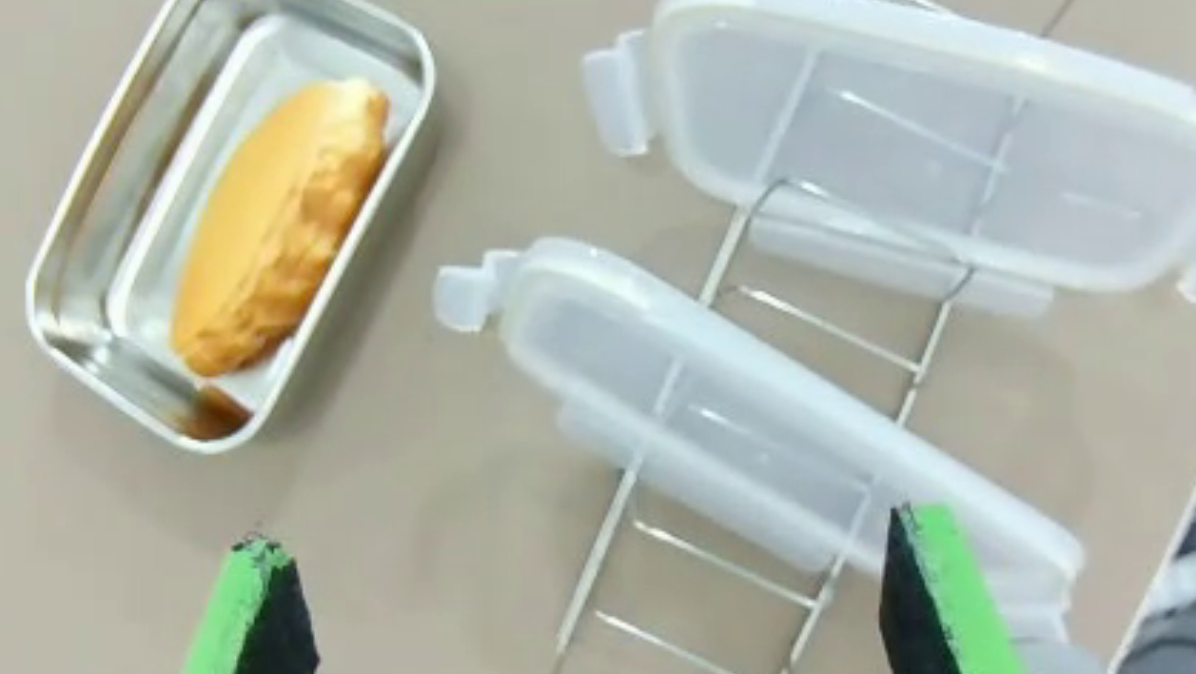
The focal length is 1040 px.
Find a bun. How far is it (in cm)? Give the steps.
Position in the image: (284, 224)
Edge pixels: (194, 372), (353, 78)
Size in the image = sqrt((353 - 194)**2 + (372 - 78)**2) = 334 px
True size ~ 14.1 cm
Distance = focal length * true size / size in the image = 1040 * 14.1 / 334 = 43.9 cm
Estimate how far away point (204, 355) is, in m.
0.412
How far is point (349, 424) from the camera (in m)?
0.435
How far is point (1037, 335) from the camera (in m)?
0.405
